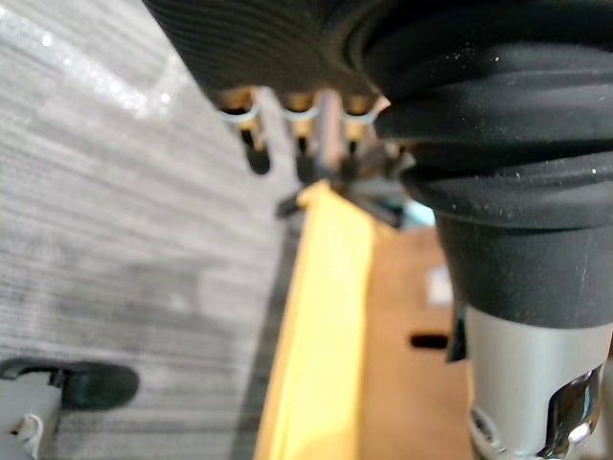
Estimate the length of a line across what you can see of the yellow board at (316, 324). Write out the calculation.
Real size ≈ 15.6 cm
Endpoints: (284, 319), (365, 333)
Size in the image = √((365 − 284)² + (333 − 319)²) = 82 px
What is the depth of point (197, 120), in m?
0.633
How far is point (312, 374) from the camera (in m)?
0.457
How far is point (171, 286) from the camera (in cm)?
53.1
